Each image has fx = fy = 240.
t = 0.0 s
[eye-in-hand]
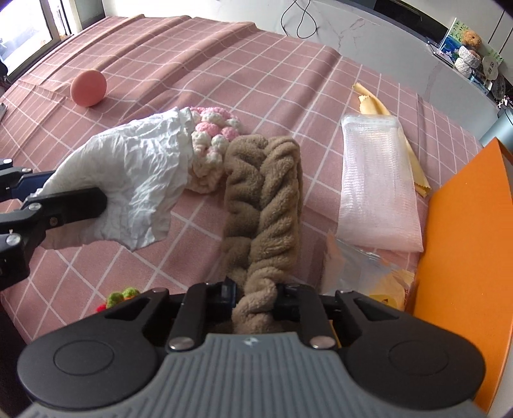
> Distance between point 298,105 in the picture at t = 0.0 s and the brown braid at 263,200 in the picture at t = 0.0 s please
Roughly 19.6 centimetres in a straight line.
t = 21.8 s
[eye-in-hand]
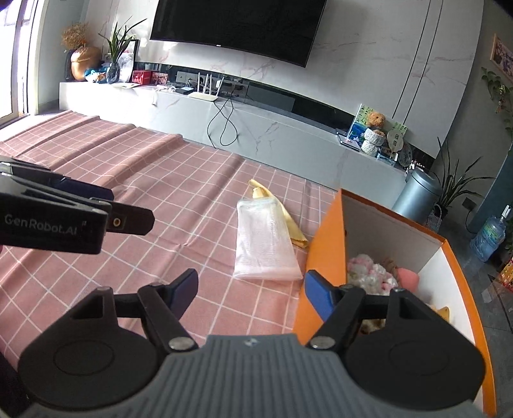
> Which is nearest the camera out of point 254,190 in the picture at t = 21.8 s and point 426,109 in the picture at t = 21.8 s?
point 254,190 in the picture at t = 21.8 s
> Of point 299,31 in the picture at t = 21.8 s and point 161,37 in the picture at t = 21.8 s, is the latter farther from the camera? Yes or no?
yes
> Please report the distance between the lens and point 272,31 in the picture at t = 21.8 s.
Looks like 123.1 centimetres.
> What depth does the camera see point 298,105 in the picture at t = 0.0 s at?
About 27.0 centimetres.
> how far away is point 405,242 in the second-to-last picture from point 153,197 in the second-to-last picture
Estimated: 21.0 centimetres.
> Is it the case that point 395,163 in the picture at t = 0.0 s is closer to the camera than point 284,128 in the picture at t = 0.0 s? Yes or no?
yes
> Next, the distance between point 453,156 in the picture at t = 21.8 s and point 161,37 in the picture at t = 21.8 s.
Approximately 251.9 centimetres.
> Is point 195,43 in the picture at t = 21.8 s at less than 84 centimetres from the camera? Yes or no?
no
